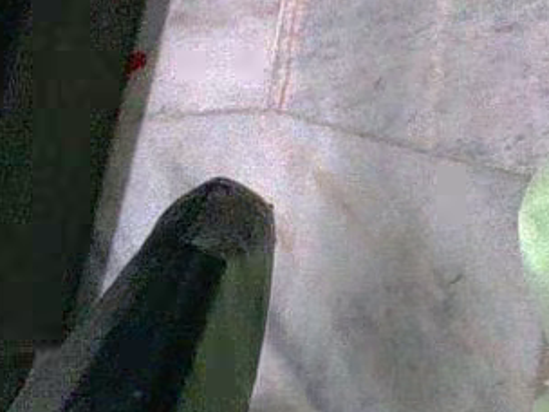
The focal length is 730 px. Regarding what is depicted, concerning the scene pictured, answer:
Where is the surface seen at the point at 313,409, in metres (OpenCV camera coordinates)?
(0.039, 0.194, 0.708)

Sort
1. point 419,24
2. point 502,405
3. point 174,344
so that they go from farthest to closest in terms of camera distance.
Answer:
point 419,24
point 502,405
point 174,344

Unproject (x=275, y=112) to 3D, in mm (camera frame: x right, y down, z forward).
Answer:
(3, -97, 769)

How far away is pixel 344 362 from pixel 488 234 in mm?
187

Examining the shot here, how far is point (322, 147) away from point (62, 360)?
0.690 meters

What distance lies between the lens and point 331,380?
706 millimetres

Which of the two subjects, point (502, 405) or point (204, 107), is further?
point (204, 107)

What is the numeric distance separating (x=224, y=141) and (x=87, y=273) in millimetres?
195

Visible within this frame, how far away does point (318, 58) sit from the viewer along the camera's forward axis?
2.521 feet

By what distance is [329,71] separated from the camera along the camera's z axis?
764mm

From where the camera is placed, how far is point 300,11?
2.568 ft

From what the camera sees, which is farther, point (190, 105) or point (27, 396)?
point (190, 105)

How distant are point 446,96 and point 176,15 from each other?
0.308 meters

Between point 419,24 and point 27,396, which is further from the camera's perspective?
point 419,24

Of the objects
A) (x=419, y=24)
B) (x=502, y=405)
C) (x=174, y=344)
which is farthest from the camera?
(x=419, y=24)

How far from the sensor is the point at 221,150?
0.775 metres

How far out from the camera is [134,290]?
0.073m

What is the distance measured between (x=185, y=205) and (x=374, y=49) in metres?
0.696

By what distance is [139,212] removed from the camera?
781 millimetres

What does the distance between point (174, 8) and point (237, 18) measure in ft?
0.239

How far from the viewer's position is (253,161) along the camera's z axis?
0.765 meters

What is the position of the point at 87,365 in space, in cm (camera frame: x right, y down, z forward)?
(-1.6, 1.4, 6.6)

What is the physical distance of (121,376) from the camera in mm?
64
